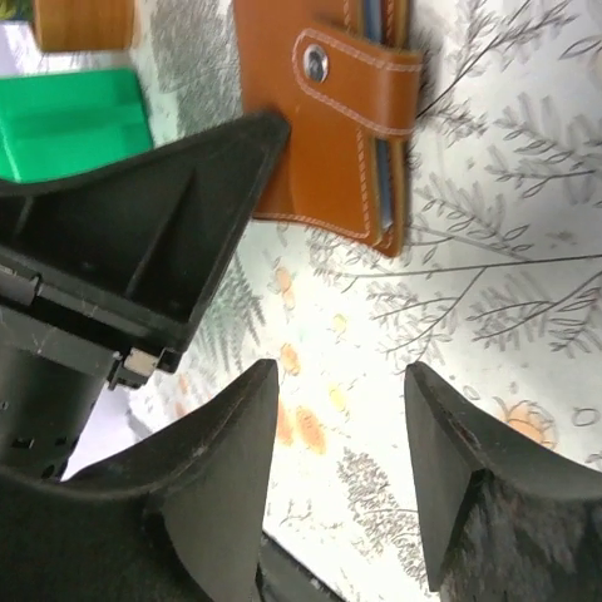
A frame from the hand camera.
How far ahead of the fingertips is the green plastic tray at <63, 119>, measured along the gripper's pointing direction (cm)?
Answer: 18.6 cm
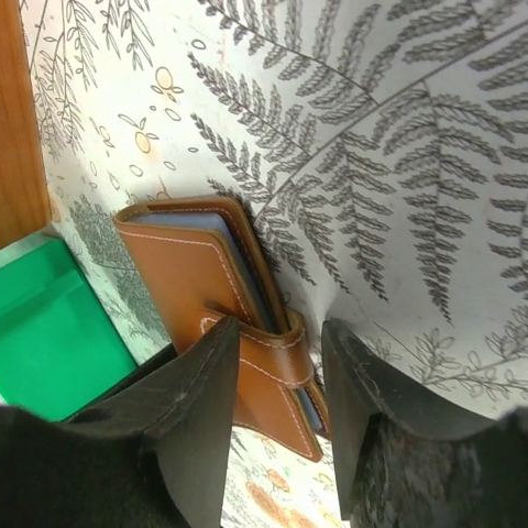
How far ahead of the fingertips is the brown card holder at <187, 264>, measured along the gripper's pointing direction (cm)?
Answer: 2.2 cm
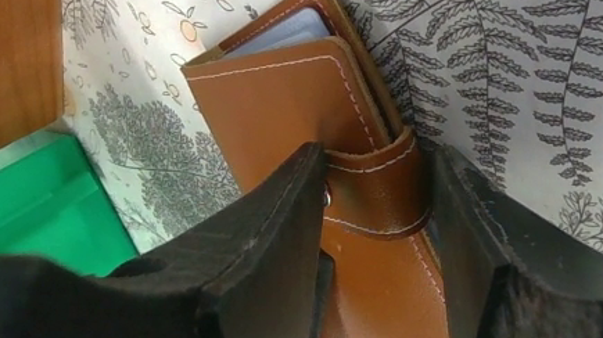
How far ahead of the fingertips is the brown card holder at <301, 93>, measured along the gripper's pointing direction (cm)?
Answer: 1.3 cm
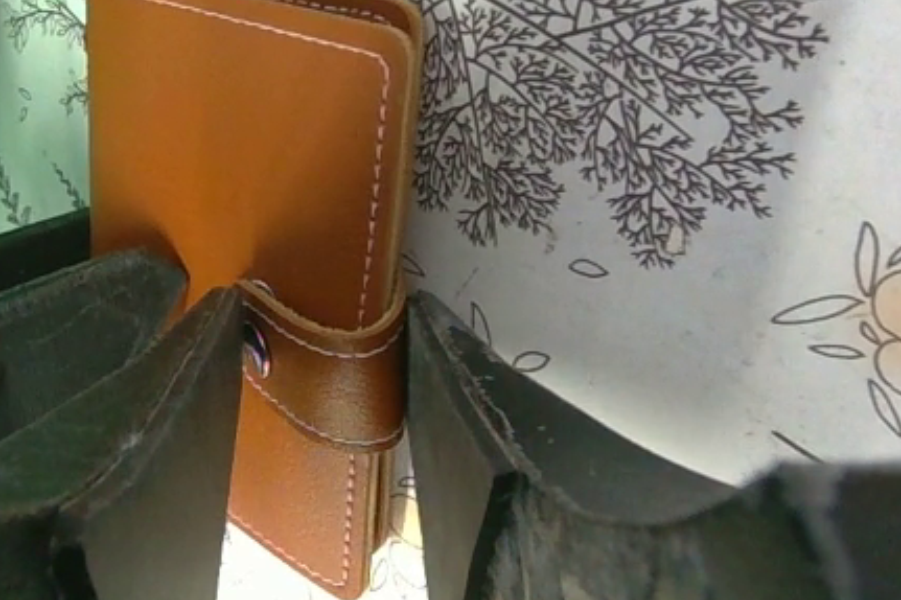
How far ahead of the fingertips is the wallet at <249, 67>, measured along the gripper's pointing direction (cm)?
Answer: 2.6 cm
